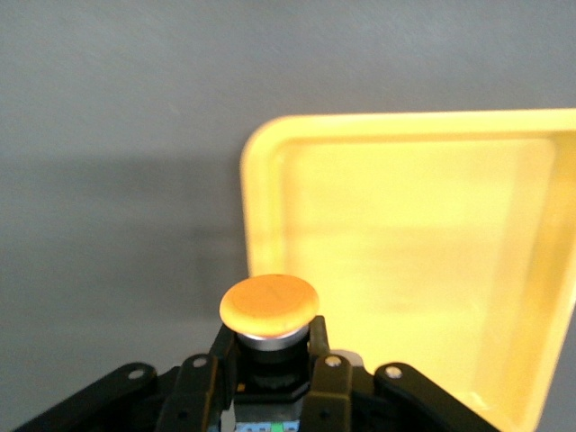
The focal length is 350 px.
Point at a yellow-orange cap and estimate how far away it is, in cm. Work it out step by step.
Pixel: (266, 305)
Edge pixels: (220, 306), (318, 306)
Size in the image = 318 − 220 = 98 px
Actual size ≈ 3.9 cm
Depth = focal length × actual size / size in the image = 350 × 3.9 / 98 = 13.9 cm
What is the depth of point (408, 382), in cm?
10.5
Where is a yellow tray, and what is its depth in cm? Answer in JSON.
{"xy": [427, 224], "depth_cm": 28.7}
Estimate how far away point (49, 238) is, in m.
0.29
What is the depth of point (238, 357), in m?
0.15
